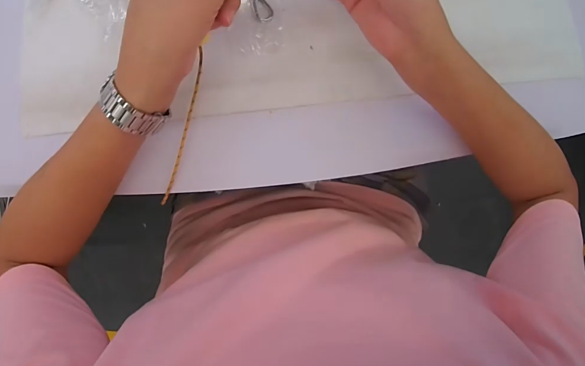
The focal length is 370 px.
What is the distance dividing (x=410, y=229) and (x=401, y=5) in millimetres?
355

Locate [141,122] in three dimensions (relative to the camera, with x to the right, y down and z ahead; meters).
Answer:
(-0.108, -0.042, 0.244)

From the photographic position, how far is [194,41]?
0.762 ft

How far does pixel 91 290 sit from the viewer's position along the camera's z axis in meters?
1.073

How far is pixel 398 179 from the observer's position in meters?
0.506

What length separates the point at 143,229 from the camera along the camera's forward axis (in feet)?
3.531

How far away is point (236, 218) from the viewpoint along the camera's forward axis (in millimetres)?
452

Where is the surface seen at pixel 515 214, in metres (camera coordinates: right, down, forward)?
(0.254, 0.047, 0.357)

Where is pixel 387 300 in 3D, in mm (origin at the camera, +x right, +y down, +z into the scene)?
(74, 91, 263)

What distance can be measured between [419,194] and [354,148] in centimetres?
21.7

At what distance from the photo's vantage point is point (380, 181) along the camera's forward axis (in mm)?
509

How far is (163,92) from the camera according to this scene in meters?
0.241

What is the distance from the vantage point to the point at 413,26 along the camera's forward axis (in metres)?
0.236

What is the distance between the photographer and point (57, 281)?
0.284m
